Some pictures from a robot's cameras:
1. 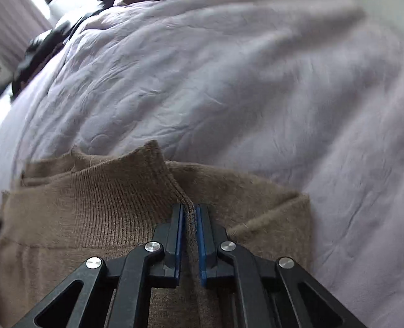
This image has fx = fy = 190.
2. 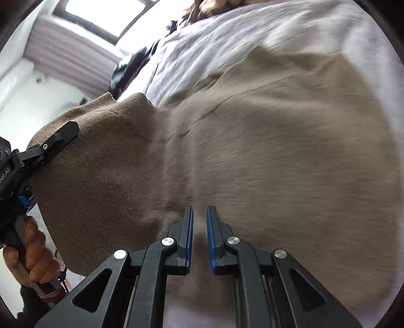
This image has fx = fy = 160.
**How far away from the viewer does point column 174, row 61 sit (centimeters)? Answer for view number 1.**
17.4

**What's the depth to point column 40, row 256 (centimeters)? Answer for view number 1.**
11.9

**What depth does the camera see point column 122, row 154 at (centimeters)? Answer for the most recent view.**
15.9

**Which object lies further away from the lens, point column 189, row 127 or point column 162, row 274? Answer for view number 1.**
point column 189, row 127

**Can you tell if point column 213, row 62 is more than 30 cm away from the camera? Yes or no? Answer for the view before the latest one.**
no

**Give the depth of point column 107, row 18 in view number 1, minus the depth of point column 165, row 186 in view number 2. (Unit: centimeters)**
19.2

